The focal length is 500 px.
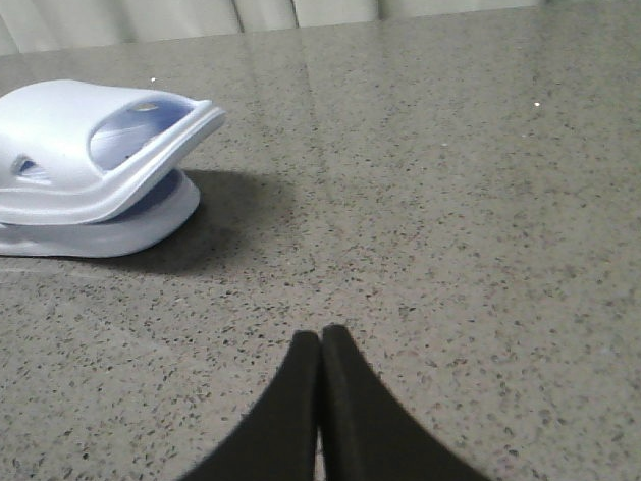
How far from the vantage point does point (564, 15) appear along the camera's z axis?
0.457 meters

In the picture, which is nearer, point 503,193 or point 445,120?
point 503,193

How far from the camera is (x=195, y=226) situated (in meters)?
0.318

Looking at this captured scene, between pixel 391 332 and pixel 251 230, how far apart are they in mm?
118

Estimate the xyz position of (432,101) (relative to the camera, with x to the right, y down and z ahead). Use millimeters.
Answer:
(86, -107, 383)

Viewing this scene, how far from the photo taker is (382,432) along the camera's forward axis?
73mm

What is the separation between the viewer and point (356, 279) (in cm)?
25.5

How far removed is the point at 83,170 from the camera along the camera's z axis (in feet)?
0.788

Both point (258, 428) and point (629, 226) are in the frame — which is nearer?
point (258, 428)

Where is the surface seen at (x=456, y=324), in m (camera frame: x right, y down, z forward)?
(0.060, 0.037, 0.223)

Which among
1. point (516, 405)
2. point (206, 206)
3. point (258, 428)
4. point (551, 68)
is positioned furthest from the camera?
point (551, 68)

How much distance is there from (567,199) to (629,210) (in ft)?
0.096

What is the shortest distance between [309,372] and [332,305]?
0.503 ft

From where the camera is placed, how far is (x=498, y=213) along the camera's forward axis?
273 mm

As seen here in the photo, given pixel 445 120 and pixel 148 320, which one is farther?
pixel 445 120

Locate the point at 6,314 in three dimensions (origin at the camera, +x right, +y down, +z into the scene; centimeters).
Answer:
(-17.9, 4.2, 28.9)

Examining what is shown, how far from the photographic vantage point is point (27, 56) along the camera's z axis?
711 mm

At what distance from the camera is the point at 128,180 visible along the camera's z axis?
0.241 meters

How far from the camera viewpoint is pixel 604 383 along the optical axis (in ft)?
0.621

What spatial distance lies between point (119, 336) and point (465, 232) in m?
0.187

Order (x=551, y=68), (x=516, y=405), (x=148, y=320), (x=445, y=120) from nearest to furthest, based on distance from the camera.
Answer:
1. (x=516, y=405)
2. (x=148, y=320)
3. (x=445, y=120)
4. (x=551, y=68)

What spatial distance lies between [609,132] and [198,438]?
0.950ft

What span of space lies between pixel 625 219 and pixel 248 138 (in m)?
0.265
